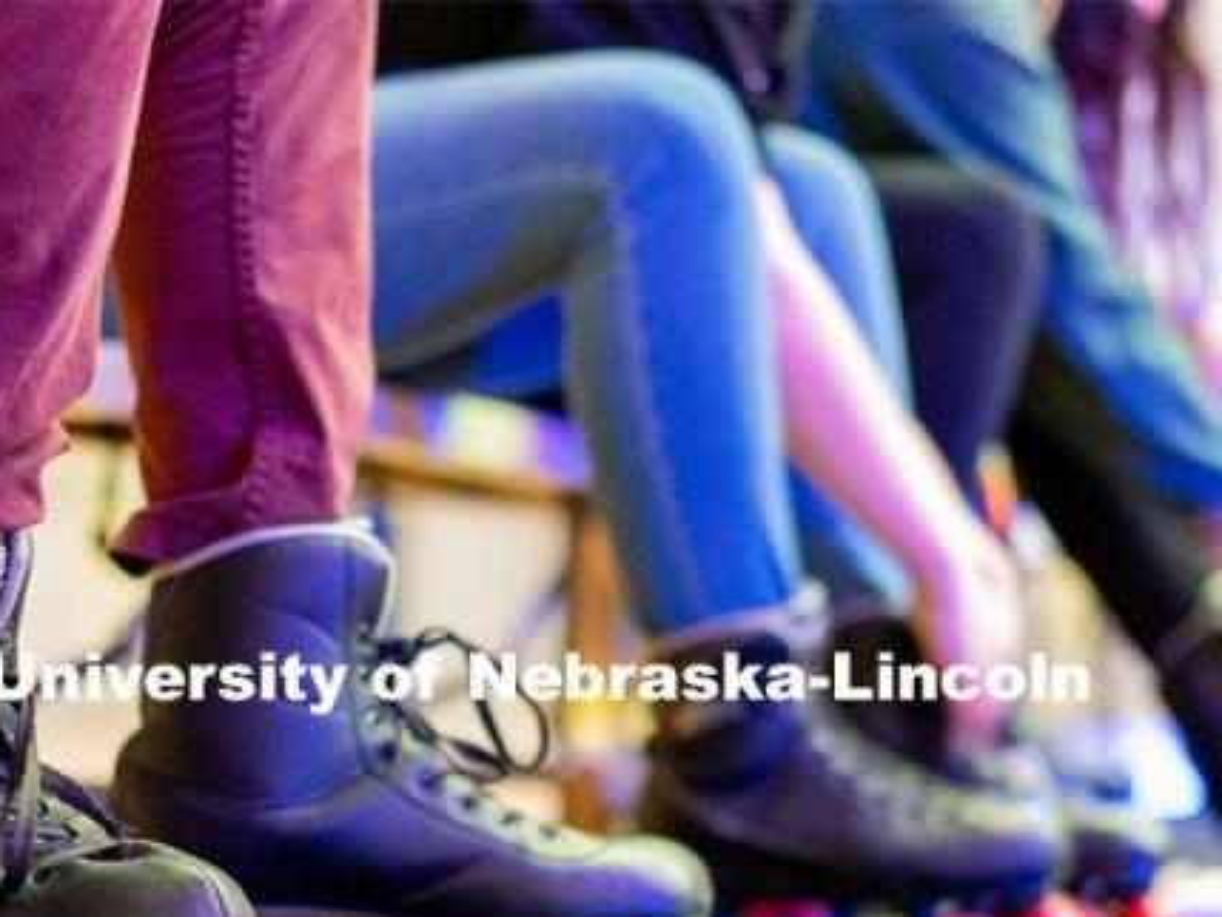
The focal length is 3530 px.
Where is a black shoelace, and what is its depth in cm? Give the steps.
Position in the image: (482, 707)
Edge pixels: (388, 639), (525, 773)
Span in pixels = √((525 - 388)² + (773 - 639)²) = 192 px
Physical span ≈ 10.1 cm
Distance from the camera = focal length · physical span / span in pixels = 3530 · 10.1 / 192 = 185.7 cm
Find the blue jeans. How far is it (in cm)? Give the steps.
Position in the image: (613, 297)
Edge pixels: (471, 69), (790, 593)
Span in pixels = √((790 - 471)² + (593 - 69)²) = 613 px
Physical span ≈ 38.4 cm
Distance from the camera = focal length · physical span / span in pixels = 3530 · 38.4 / 613 = 221.1 cm
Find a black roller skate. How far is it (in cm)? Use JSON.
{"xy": [397, 821], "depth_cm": 177.8}
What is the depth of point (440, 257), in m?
2.22
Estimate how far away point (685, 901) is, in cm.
184.6
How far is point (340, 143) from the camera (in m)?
1.77
